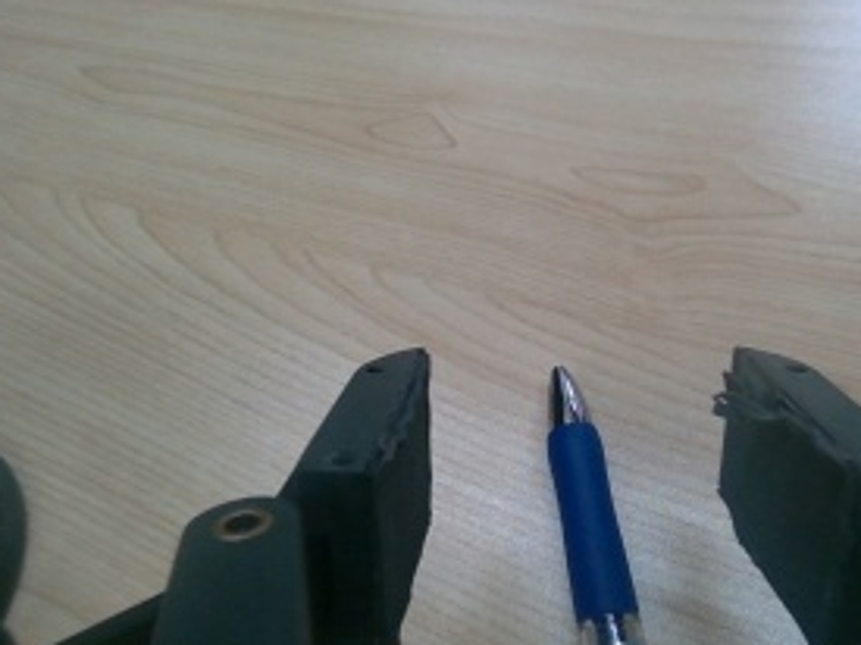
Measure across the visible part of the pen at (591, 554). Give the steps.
Actual span ≈ 1.0 cm
Endpoints: (569, 558), (621, 549)
Span in pixels = √((621 - 569)² + (558 - 549)²) = 53 px
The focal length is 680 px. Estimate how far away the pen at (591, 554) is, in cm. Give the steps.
Depth = focal length · actual span / span in pixels = 680 · 1.0 / 53 = 12.8 cm
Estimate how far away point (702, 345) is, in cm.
15.9
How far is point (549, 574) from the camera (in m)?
0.14
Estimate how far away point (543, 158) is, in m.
0.20
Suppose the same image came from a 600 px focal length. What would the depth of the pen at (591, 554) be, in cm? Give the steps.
Depth = focal length · actual span / span in pixels = 600 · 1.0 / 53 = 11.3 cm
